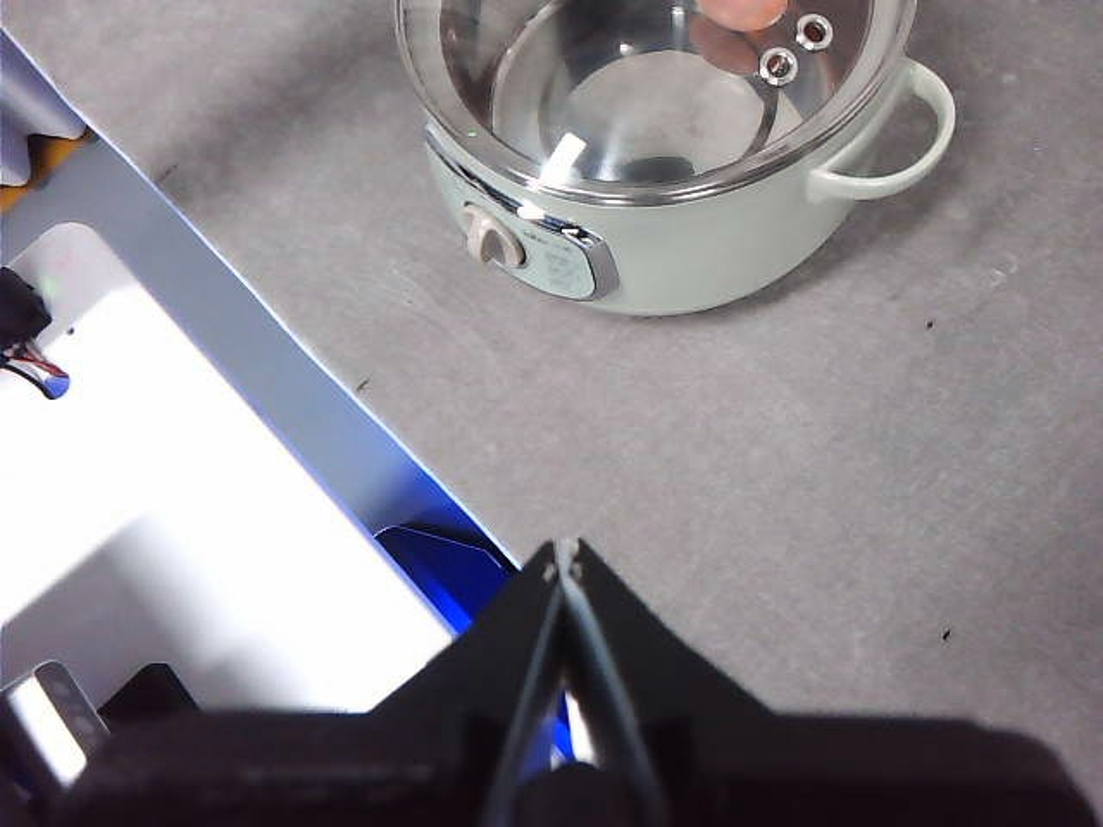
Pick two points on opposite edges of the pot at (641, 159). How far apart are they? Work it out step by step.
True size: about 23.2 cm
Edges: (429, 157), (941, 157)
Apparent size = 941 - 429 = 512 px
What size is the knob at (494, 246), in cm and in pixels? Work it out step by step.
True size: about 3.6 cm
Edges: (462, 214), (514, 266)
Apparent size = sqrt((514 - 462)^2 + (266 - 214)^2) = 74 px
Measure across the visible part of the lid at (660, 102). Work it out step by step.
True size: about 19.5 cm
Edges: (424, 102), (866, 102)
Apparent size = 866 - 424 = 442 px
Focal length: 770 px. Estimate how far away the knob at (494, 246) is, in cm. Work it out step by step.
Distance = focal length * true size / apparent size = 770 * 3.6 / 74 = 37.5 cm
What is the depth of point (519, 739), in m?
0.084
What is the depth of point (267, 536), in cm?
45.2
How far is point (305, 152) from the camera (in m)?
0.524
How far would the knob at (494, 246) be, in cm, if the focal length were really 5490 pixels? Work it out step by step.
Distance = focal length * true size / apparent size = 5490 * 3.6 / 74 = 267.1 cm
